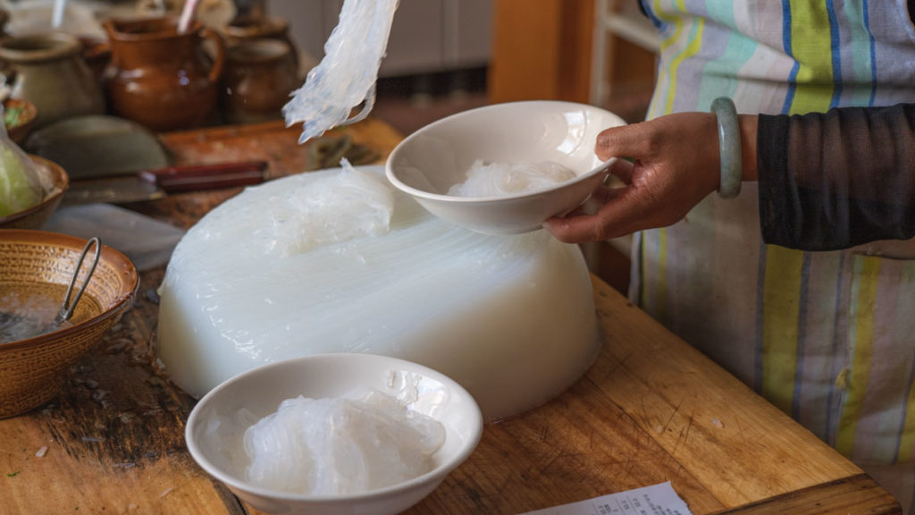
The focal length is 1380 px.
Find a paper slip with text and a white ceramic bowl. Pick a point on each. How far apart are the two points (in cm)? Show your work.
Paper slip with text: pixel (625, 503), depth ≈ 92.9 cm
White ceramic bowl: pixel (503, 145), depth ≈ 108.7 cm
Offset across the image ≈ 26.5 cm
Depth offset = 108.7 - 92.9 = 15.8 cm
Straight-line distance = √(offset across the image² + depth offset²) = √(26.5² + 15.8²) = 30.9 cm
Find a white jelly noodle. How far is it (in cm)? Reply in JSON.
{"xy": [373, 291], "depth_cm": 101.1}
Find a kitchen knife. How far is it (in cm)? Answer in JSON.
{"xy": [164, 181], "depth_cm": 137.4}
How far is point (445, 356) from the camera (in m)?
0.999
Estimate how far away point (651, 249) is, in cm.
122.1
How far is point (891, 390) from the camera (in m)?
1.135
